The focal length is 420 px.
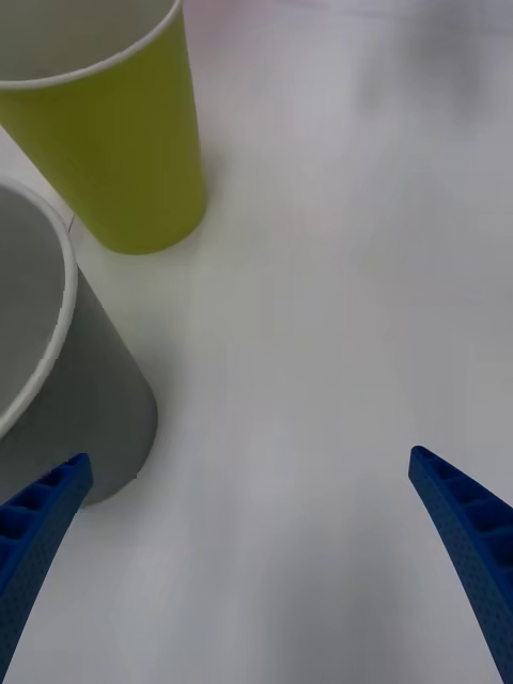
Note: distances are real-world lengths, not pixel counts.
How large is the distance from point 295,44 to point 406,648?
77.7cm

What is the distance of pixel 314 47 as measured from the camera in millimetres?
639

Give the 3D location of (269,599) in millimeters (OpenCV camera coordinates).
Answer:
(12, 210, 343)

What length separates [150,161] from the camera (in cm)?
39.5

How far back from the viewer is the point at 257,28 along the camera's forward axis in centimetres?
67.7

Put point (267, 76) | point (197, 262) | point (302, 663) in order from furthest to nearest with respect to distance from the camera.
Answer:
point (267, 76), point (197, 262), point (302, 663)

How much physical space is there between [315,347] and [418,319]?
0.362 ft

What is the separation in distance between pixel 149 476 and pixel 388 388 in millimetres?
244

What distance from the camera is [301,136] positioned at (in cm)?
56.1

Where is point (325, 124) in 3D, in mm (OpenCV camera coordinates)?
(96, -298, 566)

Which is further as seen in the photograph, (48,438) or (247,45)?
(247,45)

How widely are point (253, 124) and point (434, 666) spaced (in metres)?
0.626

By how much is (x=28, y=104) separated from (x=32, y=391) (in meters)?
0.236

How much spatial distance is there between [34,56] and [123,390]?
364 millimetres

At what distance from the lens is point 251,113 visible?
1.939 feet

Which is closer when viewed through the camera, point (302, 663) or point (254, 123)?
point (302, 663)

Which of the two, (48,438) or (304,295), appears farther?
(304,295)

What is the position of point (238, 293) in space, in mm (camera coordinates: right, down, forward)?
(-18, -57, 469)

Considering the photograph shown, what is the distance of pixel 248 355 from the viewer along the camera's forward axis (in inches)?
17.20

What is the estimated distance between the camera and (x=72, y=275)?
0.731ft

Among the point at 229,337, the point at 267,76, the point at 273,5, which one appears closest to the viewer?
the point at 229,337

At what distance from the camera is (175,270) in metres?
0.493

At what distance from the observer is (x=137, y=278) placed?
0.495 meters
